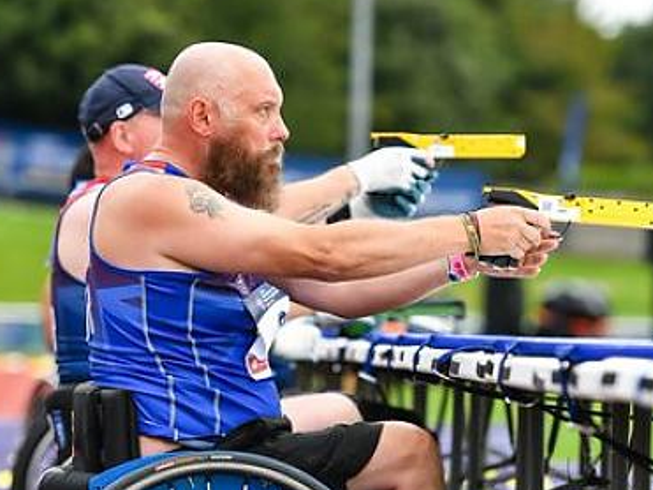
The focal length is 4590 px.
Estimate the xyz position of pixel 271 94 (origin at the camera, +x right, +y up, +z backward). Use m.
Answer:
(-0.13, 0.35, -10.56)

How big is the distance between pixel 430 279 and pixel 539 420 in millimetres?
453

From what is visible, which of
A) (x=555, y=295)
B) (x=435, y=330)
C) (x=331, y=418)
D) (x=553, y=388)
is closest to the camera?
(x=553, y=388)

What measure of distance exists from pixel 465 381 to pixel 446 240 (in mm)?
1579

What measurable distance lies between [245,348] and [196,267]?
29cm

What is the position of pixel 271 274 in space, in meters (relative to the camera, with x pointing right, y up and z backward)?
(-0.12, -0.06, -10.06)

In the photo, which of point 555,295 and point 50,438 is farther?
point 555,295

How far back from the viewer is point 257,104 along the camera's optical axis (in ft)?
34.5

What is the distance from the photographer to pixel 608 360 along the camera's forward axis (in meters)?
8.98

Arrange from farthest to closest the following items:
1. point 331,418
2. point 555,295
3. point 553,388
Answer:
point 555,295
point 331,418
point 553,388

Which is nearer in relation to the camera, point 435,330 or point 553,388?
point 553,388

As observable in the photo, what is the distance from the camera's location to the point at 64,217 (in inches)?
532

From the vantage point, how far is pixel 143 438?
10263mm

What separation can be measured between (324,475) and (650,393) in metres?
2.20

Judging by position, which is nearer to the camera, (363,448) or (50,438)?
(363,448)

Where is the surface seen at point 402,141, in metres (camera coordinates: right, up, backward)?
(0.22, 0.30, -13.50)

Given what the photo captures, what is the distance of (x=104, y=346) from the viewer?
1036cm

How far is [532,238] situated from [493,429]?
14.0 meters

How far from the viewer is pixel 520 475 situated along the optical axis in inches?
470

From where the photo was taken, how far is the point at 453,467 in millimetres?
15863

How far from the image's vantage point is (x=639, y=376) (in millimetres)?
8296

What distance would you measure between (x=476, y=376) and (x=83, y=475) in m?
0.92

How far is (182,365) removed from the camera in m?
10.2
